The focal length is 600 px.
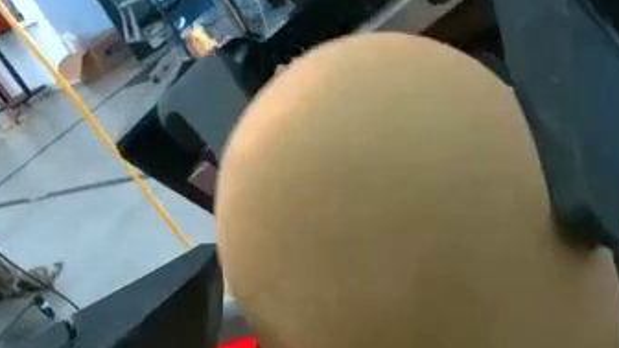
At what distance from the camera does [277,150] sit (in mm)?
76

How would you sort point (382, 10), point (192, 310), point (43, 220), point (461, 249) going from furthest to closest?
point (43, 220), point (382, 10), point (192, 310), point (461, 249)

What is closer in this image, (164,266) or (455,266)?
(455,266)

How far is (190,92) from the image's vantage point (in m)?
0.147

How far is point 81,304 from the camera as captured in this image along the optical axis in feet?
8.951

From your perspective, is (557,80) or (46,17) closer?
(557,80)

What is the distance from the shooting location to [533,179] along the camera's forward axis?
0.072 meters

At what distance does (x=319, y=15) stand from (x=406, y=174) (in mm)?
87

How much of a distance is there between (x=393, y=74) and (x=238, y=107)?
6.9 centimetres

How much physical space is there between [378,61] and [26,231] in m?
4.190

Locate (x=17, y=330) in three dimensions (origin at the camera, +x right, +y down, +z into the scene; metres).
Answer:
(-1.281, 0.689, 2.733)

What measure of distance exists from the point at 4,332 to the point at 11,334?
0.138 feet

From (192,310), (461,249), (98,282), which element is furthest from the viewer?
(98,282)

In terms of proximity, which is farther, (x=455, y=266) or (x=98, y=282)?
(x=98, y=282)

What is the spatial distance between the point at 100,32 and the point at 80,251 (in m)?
3.076

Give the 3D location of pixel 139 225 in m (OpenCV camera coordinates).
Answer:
(-0.872, 0.264, 3.156)

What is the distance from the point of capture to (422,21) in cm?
13.7

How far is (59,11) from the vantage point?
5.554m

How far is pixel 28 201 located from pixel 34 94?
6.388 feet

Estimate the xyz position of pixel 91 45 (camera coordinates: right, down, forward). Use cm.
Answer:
(-198.3, -118.4, 556.4)

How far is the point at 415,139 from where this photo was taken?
70 millimetres

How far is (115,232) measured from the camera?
10.571ft

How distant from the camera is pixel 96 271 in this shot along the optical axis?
9.658 feet
